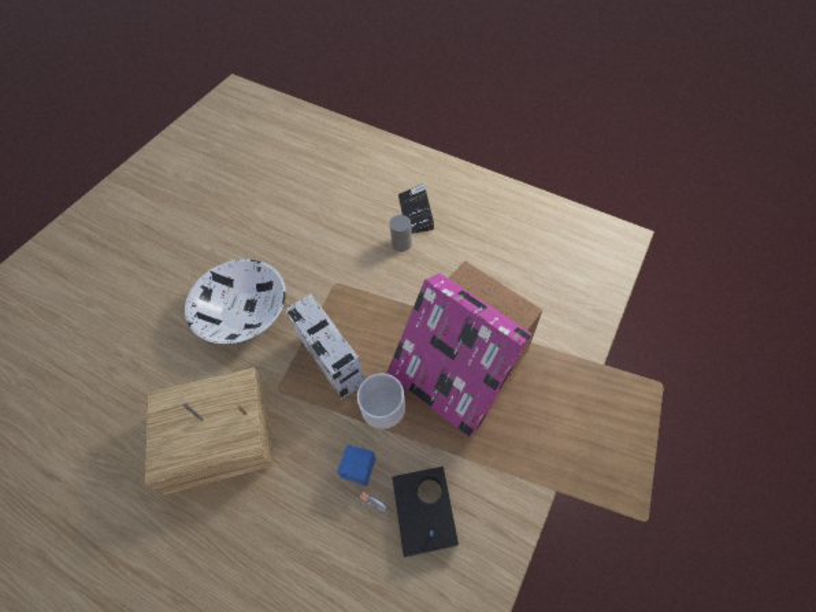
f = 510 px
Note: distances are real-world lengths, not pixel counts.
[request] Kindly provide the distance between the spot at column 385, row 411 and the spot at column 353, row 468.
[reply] About 10 centimeters
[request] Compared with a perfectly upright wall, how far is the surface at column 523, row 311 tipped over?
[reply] About 90 degrees
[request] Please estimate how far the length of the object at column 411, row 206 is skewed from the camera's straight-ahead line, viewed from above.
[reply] About 5 degrees
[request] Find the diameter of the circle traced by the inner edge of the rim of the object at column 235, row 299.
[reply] About 15 centimeters
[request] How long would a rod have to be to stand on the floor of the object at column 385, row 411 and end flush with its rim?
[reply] About 5 centimeters
